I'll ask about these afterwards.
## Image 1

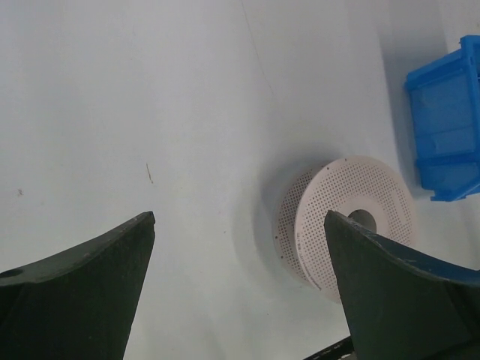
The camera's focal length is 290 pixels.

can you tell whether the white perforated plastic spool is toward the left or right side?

right

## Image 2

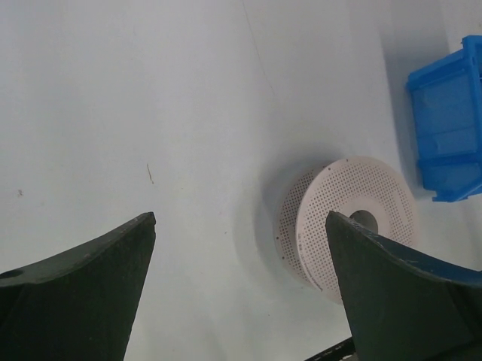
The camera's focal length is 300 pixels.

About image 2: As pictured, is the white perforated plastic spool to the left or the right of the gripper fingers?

right

